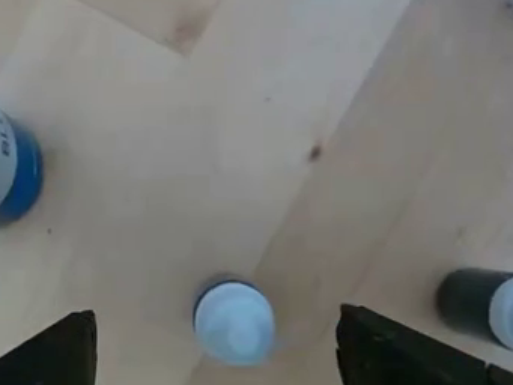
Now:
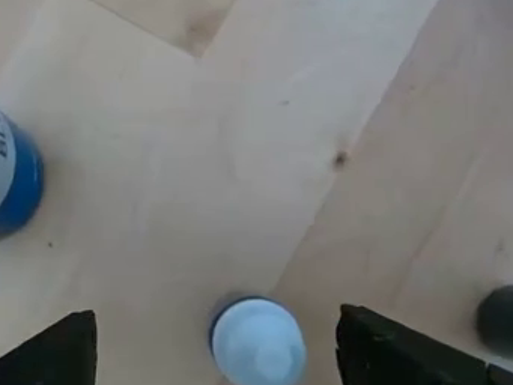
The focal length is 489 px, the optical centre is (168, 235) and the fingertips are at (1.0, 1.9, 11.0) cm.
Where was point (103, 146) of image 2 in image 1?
[96, 139]
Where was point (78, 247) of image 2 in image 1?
[75, 232]
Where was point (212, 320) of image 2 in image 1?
[195, 301]
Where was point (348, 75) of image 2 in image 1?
[324, 73]
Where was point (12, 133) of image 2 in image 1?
[13, 131]
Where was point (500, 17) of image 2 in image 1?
[465, 19]
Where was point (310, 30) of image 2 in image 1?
[290, 30]
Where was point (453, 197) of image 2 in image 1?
[418, 188]
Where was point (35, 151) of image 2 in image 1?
[34, 145]
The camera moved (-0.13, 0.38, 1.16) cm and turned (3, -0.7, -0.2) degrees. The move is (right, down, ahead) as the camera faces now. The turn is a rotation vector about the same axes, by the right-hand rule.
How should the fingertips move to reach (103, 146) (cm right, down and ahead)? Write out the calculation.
Same point in image 1: (96, 139)
Lens distortion: small
With the camera's turn undone = (96, 139) rotated by (-3, 0.7, 0.2) degrees = (103, 165)
Shift in y = 165 - 146 = 19 px
Pixels from centre = 165 - 235 = -70 px
Depth = (focal length * move down - pixels from centre * move ahead) / shift = (489 * 0.38 - (-70) * 1.16) / 19 = (185.82 - (-81.2)) / 19 = 267.02 / 19 = 14.1 cm
Right of the camera = (x - centre x) * depth / focal length = (103 - 168) * 14.1 / 489 = -1.9 cm
Down from the camera = (y - centre y) * depth / focal length = (146 - 235) * 14.1 / 489 = -2.6 cm
Offset = (right, down, depth) - fingertips = (-1.9, -2.6, 14.1) - (1.0, 1.9, 11.0) = (-2.9, -4.5, 3.1) cm
If I closed now, would that point be between the fingertips? no
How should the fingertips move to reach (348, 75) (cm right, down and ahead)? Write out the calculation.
Same point in image 1: (324, 73)
Lens distortion: small
With the camera's turn undone = (324, 73) rotated by (-3, 0.7, 0.2) degrees = (329, 101)
Shift in y = 101 - 75 = 26 px
Pixels from centre = 101 - 235 = -134 px
Depth = (focal length * move down - pixels from centre * move ahead) / shift = (489 * 0.38 - (-134) * 1.16) / 26 = (185.82 - (-155.44)) / 26 = 341.26 / 26 = 13.1 cm
Right of the camera = (x - centre x) * depth / focal length = (348 - 168) * 13.1 / 489 = 4.8 cm
Down from the camera = (y - centre y) * depth / focal length = (75 - 235) * 13.1 / 489 = -4.3 cm
Offset = (right, down, depth) - fingertips = (4.8, -4.3, 13.1) - (1.0, 1.9, 11.0) = (3.8, -6.2, 2.1) cm
If I closed now, would that point be between the fingertips? no
